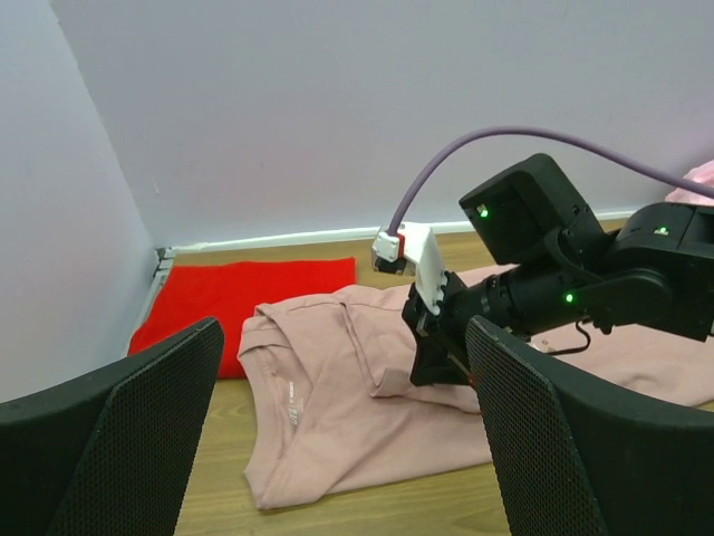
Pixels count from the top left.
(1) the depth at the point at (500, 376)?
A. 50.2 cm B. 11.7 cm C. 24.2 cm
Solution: B
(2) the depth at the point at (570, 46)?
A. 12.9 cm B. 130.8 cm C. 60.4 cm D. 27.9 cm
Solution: C
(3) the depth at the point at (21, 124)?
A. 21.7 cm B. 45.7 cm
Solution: B
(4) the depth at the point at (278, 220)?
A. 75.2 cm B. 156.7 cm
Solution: A
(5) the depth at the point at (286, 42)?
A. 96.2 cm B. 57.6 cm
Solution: B
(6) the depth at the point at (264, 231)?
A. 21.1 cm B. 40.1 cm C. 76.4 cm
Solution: C
